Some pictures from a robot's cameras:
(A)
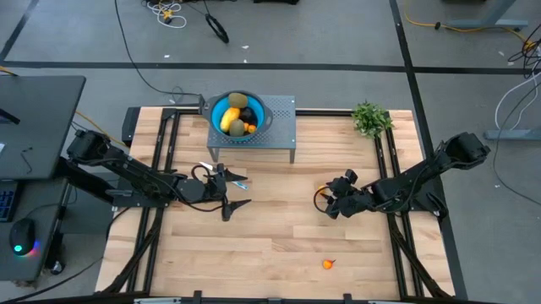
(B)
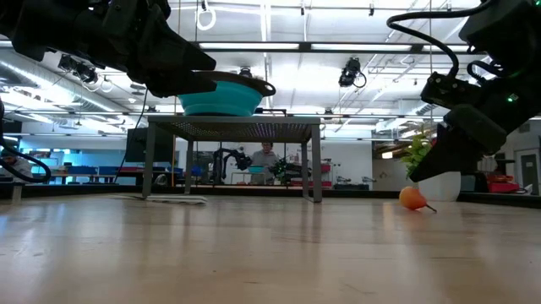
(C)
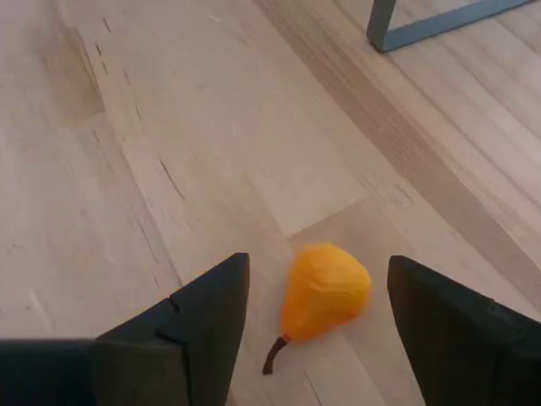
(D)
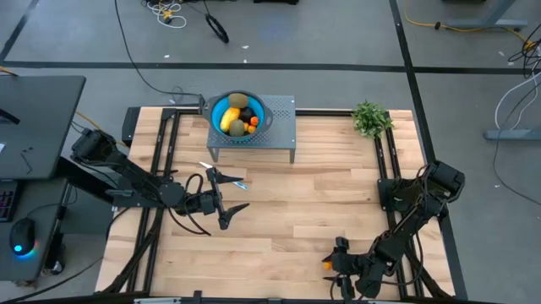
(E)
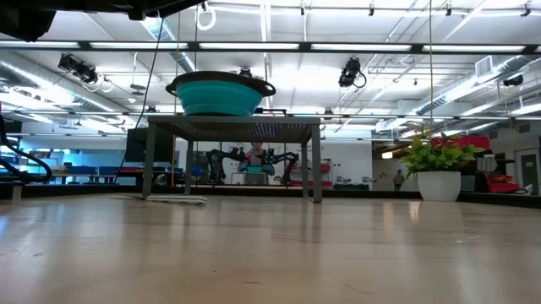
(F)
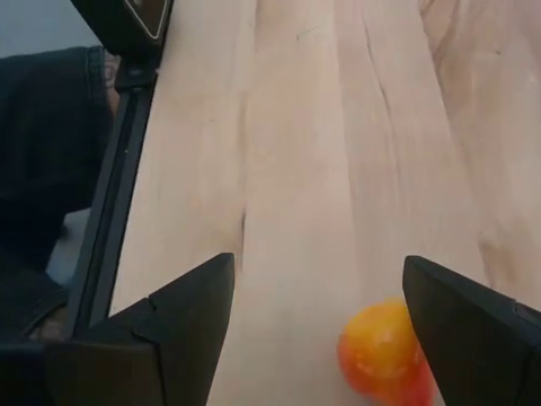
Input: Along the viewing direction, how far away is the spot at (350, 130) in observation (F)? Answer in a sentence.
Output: The spot at (350, 130) in observation (F) lies at roughly 16.9 cm from the camera.
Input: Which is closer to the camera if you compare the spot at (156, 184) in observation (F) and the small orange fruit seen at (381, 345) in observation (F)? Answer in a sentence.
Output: When the spot at (156, 184) in observation (F) and the small orange fruit seen at (381, 345) in observation (F) are compared by distance to the camera, the closer is the small orange fruit seen at (381, 345) in observation (F).
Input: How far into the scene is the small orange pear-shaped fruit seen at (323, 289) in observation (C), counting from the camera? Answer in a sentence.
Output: Looking through the camera, the small orange pear-shaped fruit seen at (323, 289) in observation (C) is about 11.8 cm away.
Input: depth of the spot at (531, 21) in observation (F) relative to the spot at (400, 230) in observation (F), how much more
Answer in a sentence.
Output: The spot at (531, 21) in observation (F) is farther from the camera than the spot at (400, 230) in observation (F) by 3.1 cm.
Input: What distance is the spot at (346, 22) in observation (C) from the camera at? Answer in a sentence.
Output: Measured from the camera, the spot at (346, 22) in observation (C) is 23.4 cm away.
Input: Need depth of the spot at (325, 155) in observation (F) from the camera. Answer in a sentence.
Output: The distance from the camera to the spot at (325, 155) in observation (F) comes out to 16.6 cm.
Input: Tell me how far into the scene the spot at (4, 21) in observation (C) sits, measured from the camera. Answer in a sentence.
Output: The spot at (4, 21) in observation (C) lies at roughly 22.4 cm from the camera.
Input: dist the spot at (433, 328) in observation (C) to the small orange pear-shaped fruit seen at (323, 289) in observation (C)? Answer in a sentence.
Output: The Euclidean distance from the spot at (433, 328) in observation (C) to the small orange pear-shaped fruit seen at (323, 289) in observation (C) measures 4.5 cm.
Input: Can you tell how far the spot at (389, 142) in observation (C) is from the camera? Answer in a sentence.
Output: The camera depth at the spot at (389, 142) in observation (C) is 18.7 cm.
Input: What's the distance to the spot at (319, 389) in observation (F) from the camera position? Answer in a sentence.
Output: The spot at (319, 389) in observation (F) appears at a camera distance of 12.5 cm.
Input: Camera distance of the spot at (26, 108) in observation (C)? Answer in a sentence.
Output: Judging by eye, the spot at (26, 108) in observation (C) is 19.2 cm from the camera.
